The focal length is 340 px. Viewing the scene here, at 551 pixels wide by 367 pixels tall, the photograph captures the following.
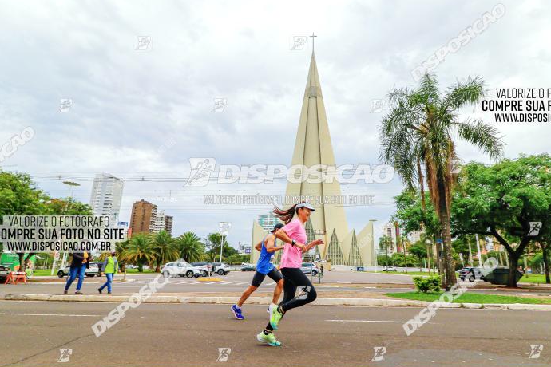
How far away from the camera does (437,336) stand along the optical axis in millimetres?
5082

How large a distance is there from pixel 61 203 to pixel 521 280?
50.1 meters

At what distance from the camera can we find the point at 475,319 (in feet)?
22.2

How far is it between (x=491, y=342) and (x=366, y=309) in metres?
3.90

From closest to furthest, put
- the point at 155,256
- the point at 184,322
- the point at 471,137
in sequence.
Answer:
the point at 184,322
the point at 471,137
the point at 155,256

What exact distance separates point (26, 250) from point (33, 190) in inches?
164

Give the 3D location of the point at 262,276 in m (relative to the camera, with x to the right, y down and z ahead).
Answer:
(-0.23, 1.77, 6.52)

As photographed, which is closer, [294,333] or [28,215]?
[294,333]

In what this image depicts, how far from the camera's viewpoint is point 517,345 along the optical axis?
4500 millimetres

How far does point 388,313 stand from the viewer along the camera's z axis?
25.6 ft

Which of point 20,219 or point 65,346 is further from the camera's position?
point 20,219

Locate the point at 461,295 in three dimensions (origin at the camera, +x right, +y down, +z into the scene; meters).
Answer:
(6.06, 3.65, 10.67)

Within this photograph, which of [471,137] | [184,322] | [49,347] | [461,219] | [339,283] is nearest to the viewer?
[49,347]

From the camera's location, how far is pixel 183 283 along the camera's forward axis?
71.1ft

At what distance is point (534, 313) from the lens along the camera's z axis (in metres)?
8.02

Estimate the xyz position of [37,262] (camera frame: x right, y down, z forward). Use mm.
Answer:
(-48737, 16302, 74049)

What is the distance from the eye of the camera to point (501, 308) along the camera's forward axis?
8.79m

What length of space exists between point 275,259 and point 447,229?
6446 centimetres

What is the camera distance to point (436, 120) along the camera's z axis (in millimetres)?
13776

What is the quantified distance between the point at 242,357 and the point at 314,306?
5.42m

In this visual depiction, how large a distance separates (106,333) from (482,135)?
14721 millimetres

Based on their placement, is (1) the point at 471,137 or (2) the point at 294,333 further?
(1) the point at 471,137

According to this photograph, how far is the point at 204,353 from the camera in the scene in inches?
165
